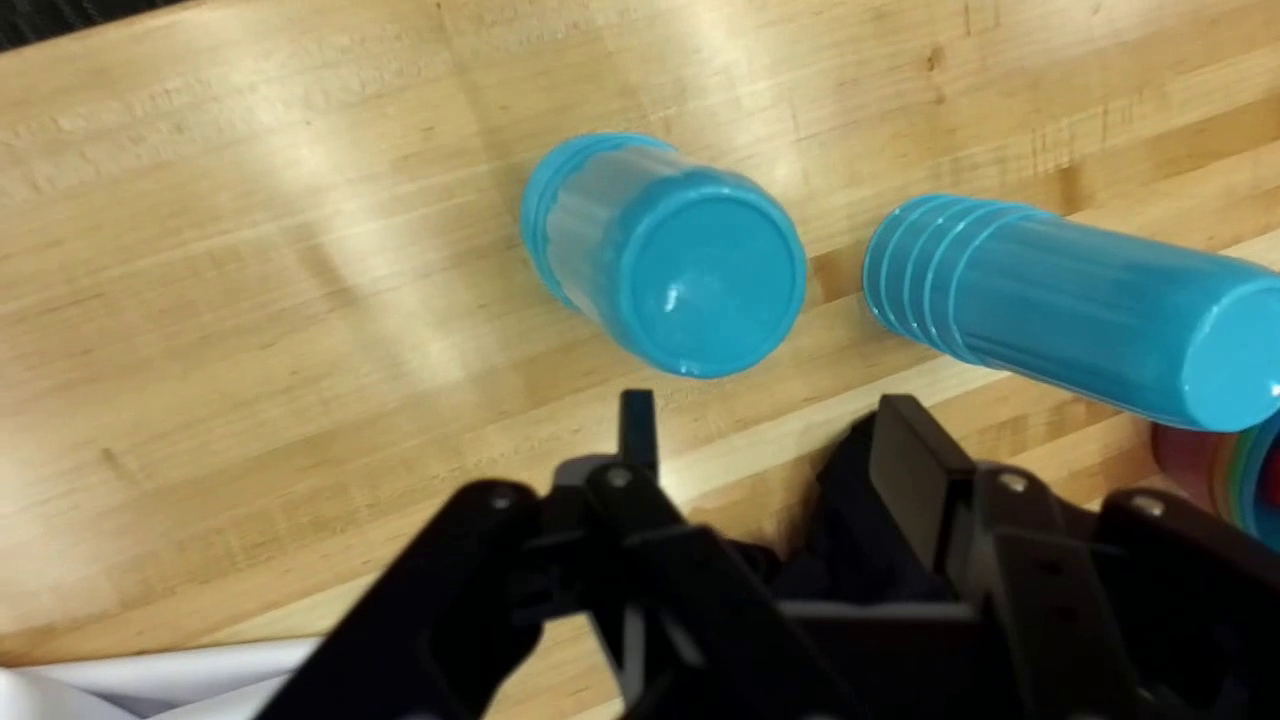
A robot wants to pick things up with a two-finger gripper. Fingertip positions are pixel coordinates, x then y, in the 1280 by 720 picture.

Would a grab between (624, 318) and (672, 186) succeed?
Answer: No

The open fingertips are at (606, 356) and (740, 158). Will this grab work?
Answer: Yes

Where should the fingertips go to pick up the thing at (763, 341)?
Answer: [[623, 376], [697, 125]]

